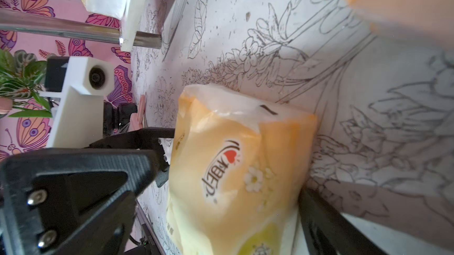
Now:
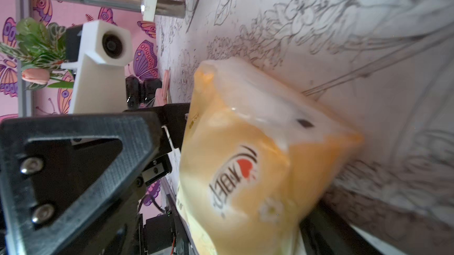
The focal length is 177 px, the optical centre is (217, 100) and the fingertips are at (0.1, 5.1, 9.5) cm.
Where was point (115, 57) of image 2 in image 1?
[98, 88]
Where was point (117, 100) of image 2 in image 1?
[94, 128]
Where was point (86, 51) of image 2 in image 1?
[71, 83]
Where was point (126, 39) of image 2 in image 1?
[109, 71]
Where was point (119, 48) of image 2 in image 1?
[102, 80]
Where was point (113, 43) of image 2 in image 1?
[97, 75]
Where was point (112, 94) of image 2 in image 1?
[91, 123]
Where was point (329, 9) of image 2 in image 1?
[264, 57]
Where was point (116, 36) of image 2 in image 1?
[100, 69]
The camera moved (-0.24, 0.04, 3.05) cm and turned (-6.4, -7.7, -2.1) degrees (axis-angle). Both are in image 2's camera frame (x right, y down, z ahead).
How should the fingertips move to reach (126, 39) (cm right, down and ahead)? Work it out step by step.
In image 1: (109, 71)
Lens distortion: small
Corrected for the turn = (109, 71) rotated by (6.4, 7.7, 2.1) degrees = (139, 50)
Parallax in x = 139 - 126 = 13 px
Pixels from centre = 139 - 217 = -78 px
Depth = (focal length * move right - pixels from centre * move ahead) / parallax = (177 * (-0.24) - (-78) * 3.05) / 13 = (-42.48 - (-237.9)) / 13 = 195.42 / 13 = 15.0 cm
Right of the camera ~ -7.7 cm
Down from the camera ~ -4.9 cm
From the fingertips = (right, down, depth) - fingertips = (-7.7, -4.9, 15.0) - (0.1, 5.1, 9.5) = (-7.8, -10.0, 5.5) cm
If I closed now, would that point be between the fingertips? no
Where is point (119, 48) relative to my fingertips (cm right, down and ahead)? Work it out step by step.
In image 1: (102, 80)
Lens distortion: small
Corrected for the turn = (102, 80) rotated by (6.4, 7.7, 2.1) degrees = (133, 58)
Parallax in x = 133 - 119 = 14 px
Pixels from centre = 133 - 217 = -84 px
Depth = (focal length * move right - pixels from centre * move ahead) / parallax = (177 * (-0.24) - (-84) * 3.05) / 14 = (-42.48 - (-256.2)) / 14 = 213.72 / 14 = 15.3 cm
Right of the camera ~ -8.6 cm
Down from the camera ~ -4.1 cm
From the fingertips = (right, down, depth) - fingertips = (-8.6, -4.1, 15.3) - (0.1, 5.1, 9.5) = (-8.7, -9.2, 5.8) cm
If I closed now, would that point be between the fingertips? no
